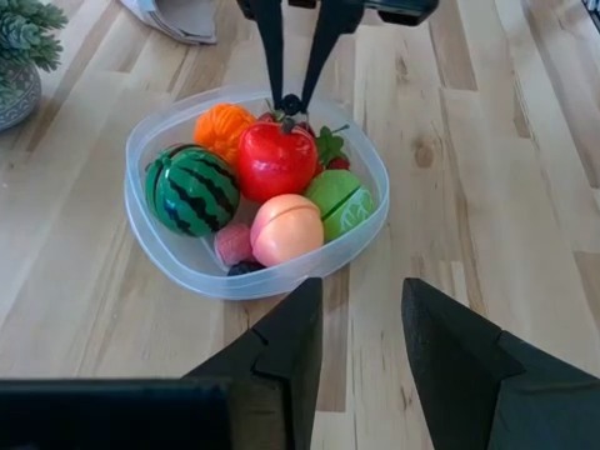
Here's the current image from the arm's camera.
Please report the distance between the lens and the spot at pixel (140,245).
(A) 103 millimetres
(B) 304 millimetres
(C) 177 millimetres
(B)
Which is farther away in this picture, the spot at pixel (435,60) or the spot at pixel (500,150)?
(A) the spot at pixel (500,150)
(B) the spot at pixel (435,60)
(B)
From the camera, how far is the spot at pixel (471,203)?
(A) 330 millimetres
(B) 469 millimetres
(A)
Please give distance of the spot at pixel (296,360) from the spot at pixel (471,203).
(A) 305 millimetres
(B) 145 millimetres
(A)
i need the depth for the spot at pixel (296,360)
(A) 65 millimetres
(B) 37 millimetres
(A)
Find the distance between the spot at pixel (550,79) and the camera.
(A) 634 millimetres
(B) 285 millimetres
(C) 946 millimetres
(D) 425 millimetres
(D)
